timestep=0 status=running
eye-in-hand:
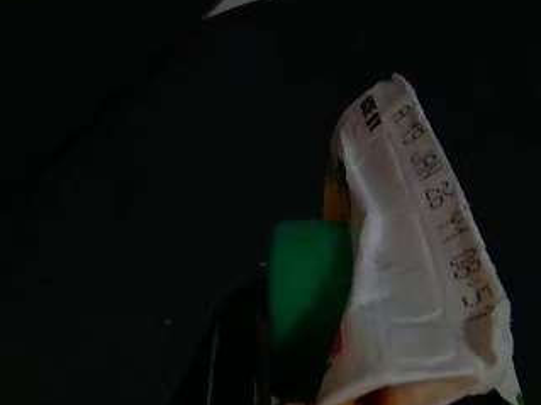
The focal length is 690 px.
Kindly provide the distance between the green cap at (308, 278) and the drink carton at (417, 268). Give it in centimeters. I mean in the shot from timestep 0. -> 2.0 centimetres
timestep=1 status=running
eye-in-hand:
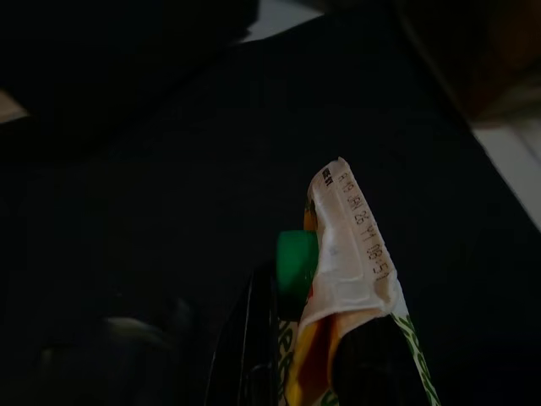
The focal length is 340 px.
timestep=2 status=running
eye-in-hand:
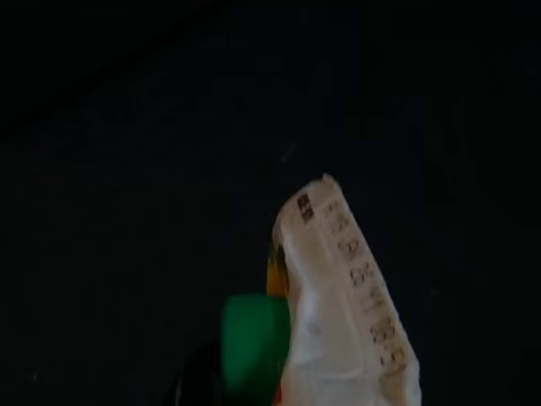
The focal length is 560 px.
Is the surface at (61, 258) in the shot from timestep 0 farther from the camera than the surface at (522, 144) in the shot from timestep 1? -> No
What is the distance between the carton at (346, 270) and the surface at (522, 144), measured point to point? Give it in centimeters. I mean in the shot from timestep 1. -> 96.3 centimetres
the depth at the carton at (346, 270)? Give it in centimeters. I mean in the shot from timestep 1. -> 7.7 centimetres
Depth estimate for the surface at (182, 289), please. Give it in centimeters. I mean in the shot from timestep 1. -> 65.6 centimetres
